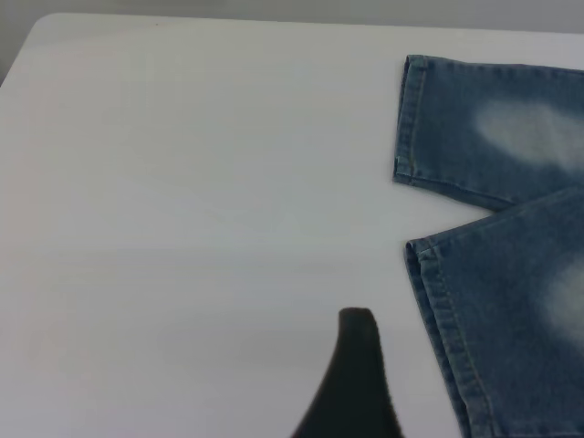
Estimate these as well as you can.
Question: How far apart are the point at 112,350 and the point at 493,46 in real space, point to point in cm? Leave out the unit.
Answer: 57.0

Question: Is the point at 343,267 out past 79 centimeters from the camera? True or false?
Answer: False

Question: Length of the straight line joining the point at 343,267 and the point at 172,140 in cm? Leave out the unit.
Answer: 22.7

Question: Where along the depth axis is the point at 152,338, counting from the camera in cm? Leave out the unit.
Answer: 43.7

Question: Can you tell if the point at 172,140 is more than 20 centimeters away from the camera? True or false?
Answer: True

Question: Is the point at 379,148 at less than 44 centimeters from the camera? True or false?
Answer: False

